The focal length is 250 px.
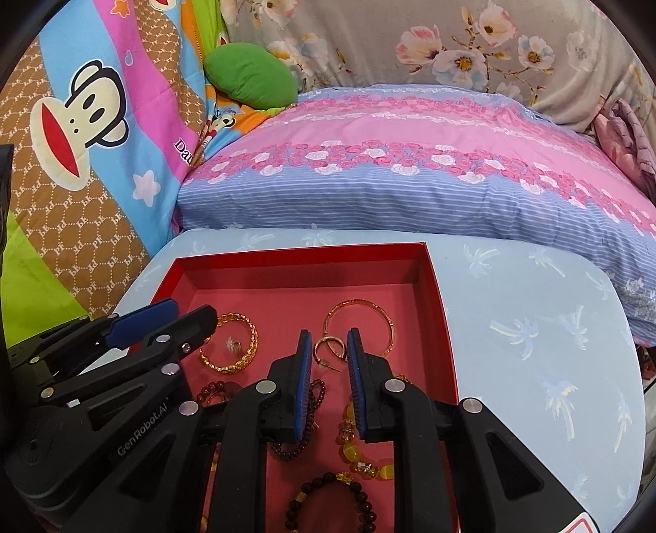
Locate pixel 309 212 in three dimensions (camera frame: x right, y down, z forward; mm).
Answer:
(-26, -85, 336)

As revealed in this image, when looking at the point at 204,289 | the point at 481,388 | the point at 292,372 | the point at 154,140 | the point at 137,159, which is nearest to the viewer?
the point at 292,372

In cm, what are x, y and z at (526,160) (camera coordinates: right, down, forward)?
(35.4, -20.8, 31.8)

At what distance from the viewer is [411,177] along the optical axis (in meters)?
0.291

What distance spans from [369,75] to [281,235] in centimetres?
88.5

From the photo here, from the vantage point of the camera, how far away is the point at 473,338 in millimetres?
175

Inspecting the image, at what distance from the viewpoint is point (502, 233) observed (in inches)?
10.33

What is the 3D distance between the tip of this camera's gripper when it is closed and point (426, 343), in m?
0.086

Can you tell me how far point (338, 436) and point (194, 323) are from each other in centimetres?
11.6

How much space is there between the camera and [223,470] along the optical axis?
4.3 centimetres

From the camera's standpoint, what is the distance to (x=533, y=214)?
0.776 feet

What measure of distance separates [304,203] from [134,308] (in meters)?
0.270

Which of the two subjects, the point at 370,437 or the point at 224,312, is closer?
the point at 370,437

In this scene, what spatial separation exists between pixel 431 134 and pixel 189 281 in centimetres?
46.8

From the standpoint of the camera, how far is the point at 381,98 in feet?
2.082

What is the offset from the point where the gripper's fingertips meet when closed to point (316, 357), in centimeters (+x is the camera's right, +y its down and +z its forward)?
(-1.1, 2.6, 6.0)

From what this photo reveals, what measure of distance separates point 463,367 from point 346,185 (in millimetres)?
244

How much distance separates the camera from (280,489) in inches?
4.81

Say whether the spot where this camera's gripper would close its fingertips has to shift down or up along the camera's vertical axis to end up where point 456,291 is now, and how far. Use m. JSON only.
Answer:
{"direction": "up", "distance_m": 0.023}

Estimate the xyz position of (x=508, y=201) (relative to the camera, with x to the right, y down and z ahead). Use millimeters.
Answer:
(221, -92, 247)

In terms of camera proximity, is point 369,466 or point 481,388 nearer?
point 369,466

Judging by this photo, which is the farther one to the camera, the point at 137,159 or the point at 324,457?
the point at 137,159

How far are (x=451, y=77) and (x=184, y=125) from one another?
0.921 meters

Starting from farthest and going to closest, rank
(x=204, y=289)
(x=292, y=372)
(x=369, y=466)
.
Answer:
1. (x=204, y=289)
2. (x=369, y=466)
3. (x=292, y=372)

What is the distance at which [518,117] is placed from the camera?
0.524m

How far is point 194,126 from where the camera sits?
421mm

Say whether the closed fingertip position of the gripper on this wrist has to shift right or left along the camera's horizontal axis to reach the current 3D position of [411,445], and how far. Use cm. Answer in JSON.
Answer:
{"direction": "right", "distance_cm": 1.9}
